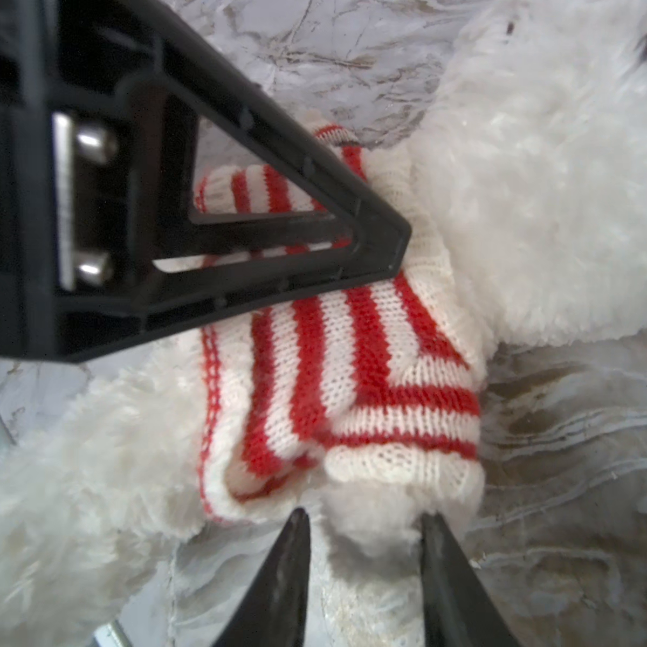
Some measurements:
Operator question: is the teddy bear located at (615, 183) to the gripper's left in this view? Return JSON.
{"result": false}
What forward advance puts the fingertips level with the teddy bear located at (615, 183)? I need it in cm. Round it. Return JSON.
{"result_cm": 5}
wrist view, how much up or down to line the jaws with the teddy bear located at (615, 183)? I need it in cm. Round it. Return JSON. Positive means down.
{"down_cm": -7}
